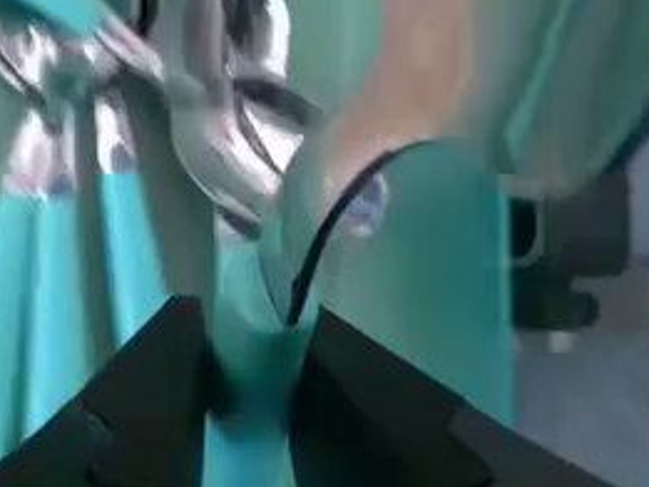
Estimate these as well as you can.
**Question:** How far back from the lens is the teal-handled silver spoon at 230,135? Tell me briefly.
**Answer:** Looks like 192 mm.

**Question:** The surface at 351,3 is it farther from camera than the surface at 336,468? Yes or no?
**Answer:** Yes

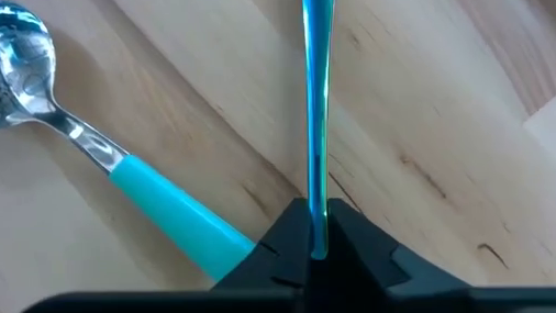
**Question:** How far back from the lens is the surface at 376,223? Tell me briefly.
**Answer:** Looks like 123 mm.

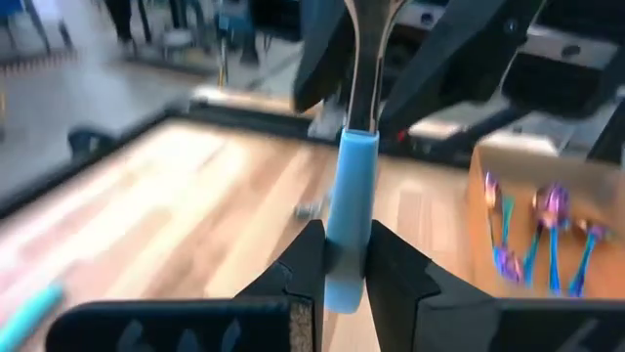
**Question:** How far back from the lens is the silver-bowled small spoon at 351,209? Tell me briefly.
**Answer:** Looks like 85 mm.

